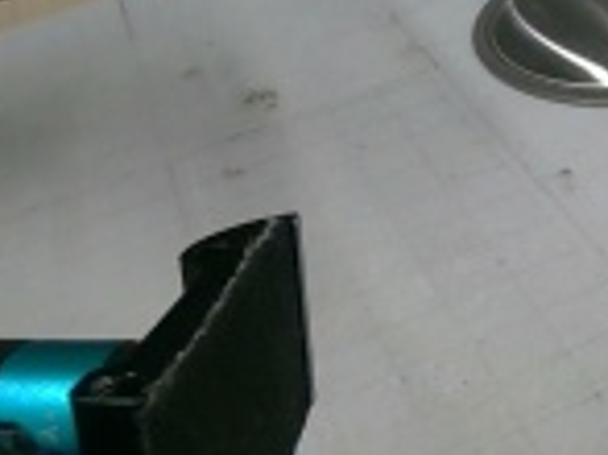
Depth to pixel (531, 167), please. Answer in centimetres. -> 33.5cm
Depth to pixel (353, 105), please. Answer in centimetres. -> 40.3cm
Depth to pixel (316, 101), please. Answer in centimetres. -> 41.3cm
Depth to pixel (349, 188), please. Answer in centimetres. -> 35.6cm
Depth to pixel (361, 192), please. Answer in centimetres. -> 35.1cm
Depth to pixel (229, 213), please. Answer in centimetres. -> 36.4cm
